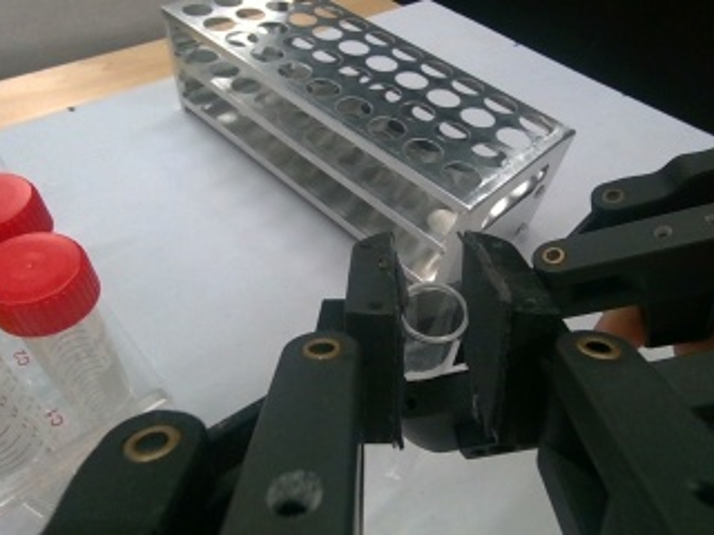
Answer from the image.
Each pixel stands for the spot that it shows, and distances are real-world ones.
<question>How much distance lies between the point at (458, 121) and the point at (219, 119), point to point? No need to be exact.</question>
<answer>~0.17 m</answer>
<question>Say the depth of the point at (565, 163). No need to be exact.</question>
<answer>~0.36 m</answer>
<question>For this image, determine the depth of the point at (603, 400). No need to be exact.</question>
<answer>~0.06 m</answer>
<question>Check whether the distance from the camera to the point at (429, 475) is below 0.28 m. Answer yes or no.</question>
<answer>yes</answer>
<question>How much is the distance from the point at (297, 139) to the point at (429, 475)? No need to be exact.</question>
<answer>~0.19 m</answer>
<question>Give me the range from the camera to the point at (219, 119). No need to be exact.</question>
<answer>~0.33 m</answer>
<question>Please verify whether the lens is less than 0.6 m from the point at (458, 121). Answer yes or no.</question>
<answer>yes</answer>
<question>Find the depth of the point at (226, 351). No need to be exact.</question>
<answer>~0.23 m</answer>
